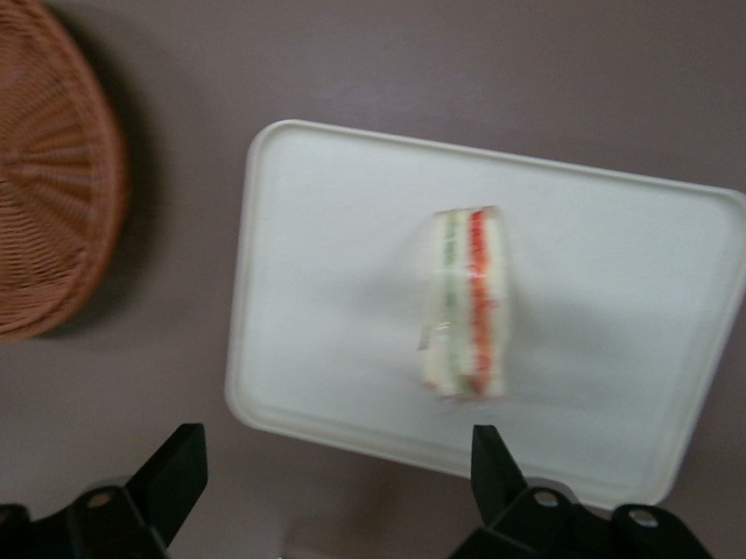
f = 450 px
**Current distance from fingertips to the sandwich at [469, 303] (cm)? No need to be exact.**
19 centimetres.

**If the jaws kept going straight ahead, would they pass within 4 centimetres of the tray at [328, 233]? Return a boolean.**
False

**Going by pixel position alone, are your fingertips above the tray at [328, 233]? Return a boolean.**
False.

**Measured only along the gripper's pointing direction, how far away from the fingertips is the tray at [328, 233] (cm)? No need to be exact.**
22 centimetres.

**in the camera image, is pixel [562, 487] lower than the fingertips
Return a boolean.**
True.

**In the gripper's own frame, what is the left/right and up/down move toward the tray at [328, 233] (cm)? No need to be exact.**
3 centimetres left / 6 centimetres up.

